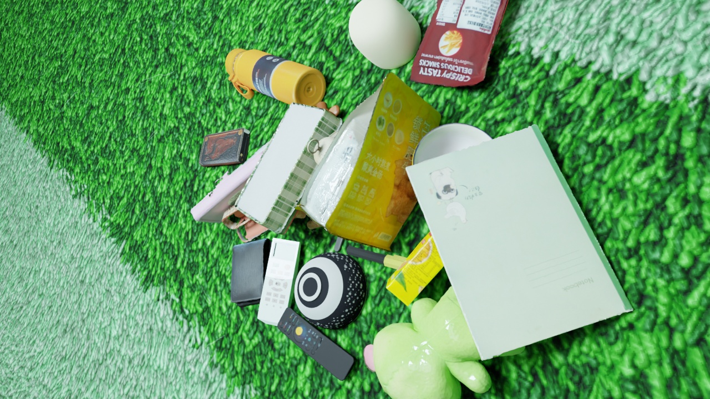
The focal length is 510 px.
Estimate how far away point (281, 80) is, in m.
0.926
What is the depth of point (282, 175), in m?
0.783
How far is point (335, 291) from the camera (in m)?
0.755
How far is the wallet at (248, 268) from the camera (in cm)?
91.6
